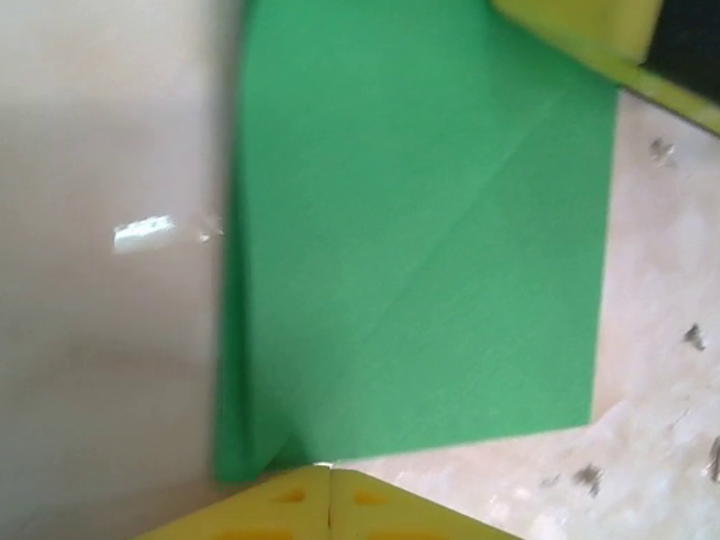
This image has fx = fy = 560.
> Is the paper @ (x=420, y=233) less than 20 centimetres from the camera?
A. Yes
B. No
A
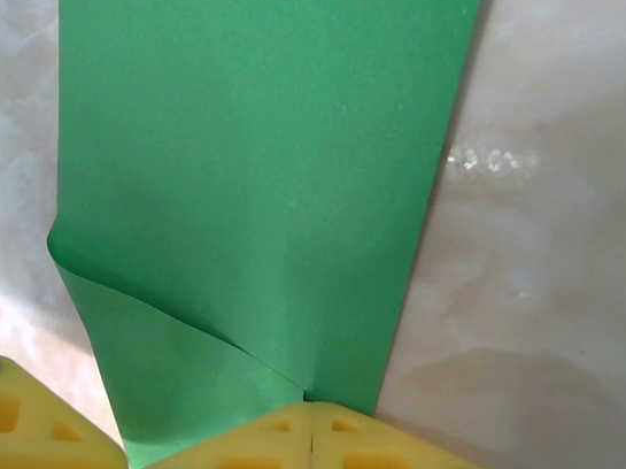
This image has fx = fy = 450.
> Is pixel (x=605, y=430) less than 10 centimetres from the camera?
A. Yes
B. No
A
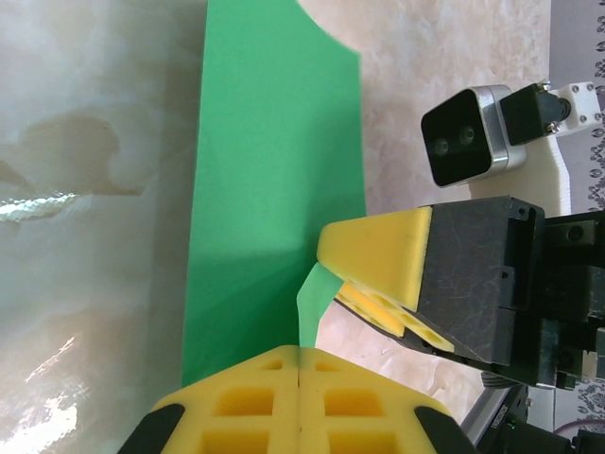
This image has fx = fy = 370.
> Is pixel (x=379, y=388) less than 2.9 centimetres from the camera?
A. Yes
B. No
B
